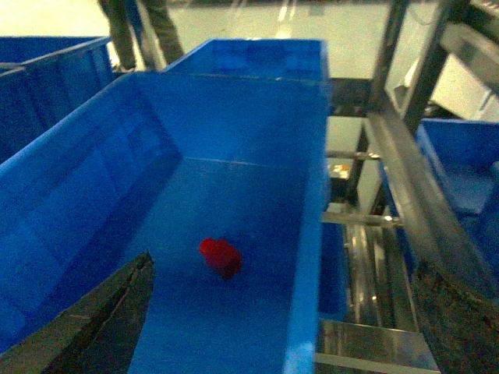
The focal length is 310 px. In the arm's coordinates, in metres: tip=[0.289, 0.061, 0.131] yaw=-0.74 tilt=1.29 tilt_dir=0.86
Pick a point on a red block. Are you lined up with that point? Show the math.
Red block: pixel (220, 255)
Where the gripper would land if lowered straight down: (287, 362)
Gap right in the image ≈ -0.077 m
Gap up in the image ≈ 0.161 m
Image right, in the arm's axes = (cos(yaw), sin(yaw)) = (cos(-0.74), sin(-0.74)) = (0.738, -0.674)
Image up, in the arm's axes = (-sin(yaw), cos(yaw)) = (0.674, 0.738)
Move = gap right * image right + gap up * image up = -0.077 * (0.738, -0.674) + 0.161 * (0.674, 0.738) = (0.052, 0.171) m
Target = tip + move = (0.289, 0.061) + (0.052, 0.171) = (0.341, 0.232) m
Length of the move = sqrt(0.052^2 + 0.171^2) = 0.179 m
Lined up (within 0.02 m)? 0.179 >= 0.02, so no
